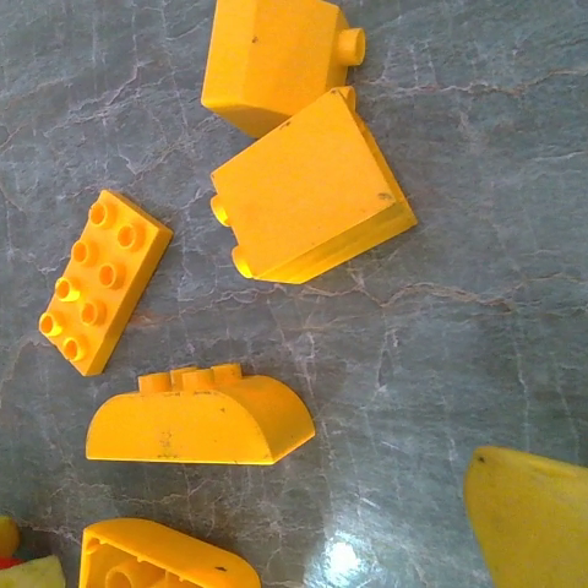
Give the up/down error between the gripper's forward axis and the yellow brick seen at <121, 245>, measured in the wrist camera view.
Up 0.5 in.
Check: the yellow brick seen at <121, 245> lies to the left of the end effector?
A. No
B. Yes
B.
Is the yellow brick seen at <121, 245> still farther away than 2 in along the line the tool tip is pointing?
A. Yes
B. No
A.
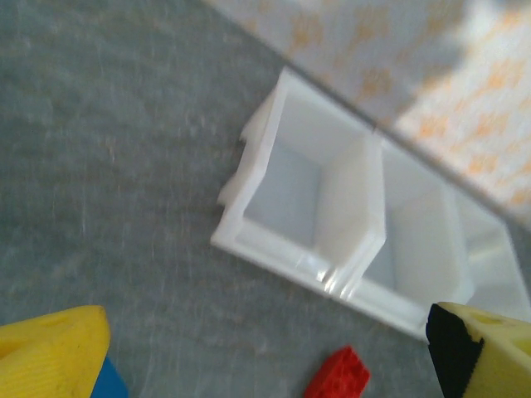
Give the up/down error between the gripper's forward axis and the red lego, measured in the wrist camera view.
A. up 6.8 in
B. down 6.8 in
B.
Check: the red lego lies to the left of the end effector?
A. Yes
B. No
B.
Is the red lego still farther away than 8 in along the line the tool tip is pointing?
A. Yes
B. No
B.
